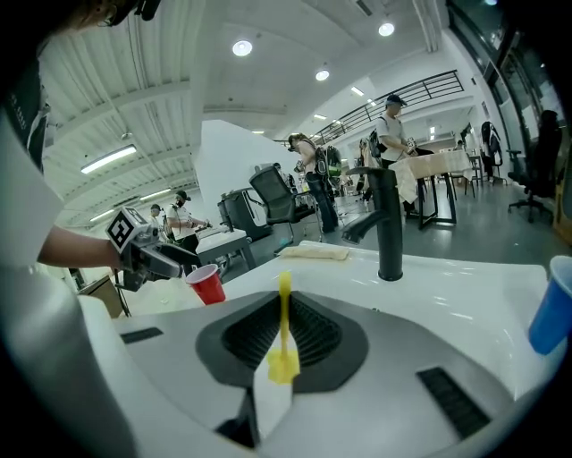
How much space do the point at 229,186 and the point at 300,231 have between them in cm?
215.7

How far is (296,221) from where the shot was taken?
1.388 metres

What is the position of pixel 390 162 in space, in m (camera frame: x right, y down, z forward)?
(1.366, -0.820, 1.419)

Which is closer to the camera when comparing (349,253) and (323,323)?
(323,323)

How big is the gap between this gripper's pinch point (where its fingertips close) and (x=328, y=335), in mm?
54

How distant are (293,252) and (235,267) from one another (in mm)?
1243

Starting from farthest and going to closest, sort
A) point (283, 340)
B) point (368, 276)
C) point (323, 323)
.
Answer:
point (368, 276) > point (283, 340) > point (323, 323)

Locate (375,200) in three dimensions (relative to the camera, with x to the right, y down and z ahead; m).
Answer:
(0.135, -0.036, 0.179)

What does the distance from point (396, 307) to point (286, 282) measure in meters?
0.182

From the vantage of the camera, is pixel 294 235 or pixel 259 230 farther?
pixel 259 230

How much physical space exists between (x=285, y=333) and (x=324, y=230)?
189.4 cm

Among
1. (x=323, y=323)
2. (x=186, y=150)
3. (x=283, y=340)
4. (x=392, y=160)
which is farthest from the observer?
(x=186, y=150)

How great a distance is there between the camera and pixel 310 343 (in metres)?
0.073

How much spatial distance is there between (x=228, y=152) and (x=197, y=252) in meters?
3.347

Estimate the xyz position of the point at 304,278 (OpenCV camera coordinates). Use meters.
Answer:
(0.042, 0.123, 0.295)

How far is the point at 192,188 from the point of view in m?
4.244

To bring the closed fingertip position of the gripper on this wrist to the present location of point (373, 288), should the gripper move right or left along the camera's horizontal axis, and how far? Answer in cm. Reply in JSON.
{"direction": "right", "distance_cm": 15.6}

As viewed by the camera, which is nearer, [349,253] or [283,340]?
[283,340]

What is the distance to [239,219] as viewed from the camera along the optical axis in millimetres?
2530

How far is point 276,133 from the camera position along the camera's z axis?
7182 millimetres

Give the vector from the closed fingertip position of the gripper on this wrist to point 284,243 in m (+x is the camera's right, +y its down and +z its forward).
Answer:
(-0.014, 0.225, 1.846)

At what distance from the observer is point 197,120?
170.2 cm

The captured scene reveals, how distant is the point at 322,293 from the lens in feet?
0.775

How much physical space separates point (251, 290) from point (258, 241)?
7.678 feet

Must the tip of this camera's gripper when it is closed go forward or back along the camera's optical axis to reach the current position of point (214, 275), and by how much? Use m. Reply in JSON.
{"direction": "forward", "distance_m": 0.139}

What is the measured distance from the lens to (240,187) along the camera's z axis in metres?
3.437

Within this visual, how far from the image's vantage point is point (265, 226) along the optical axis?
9.222 ft
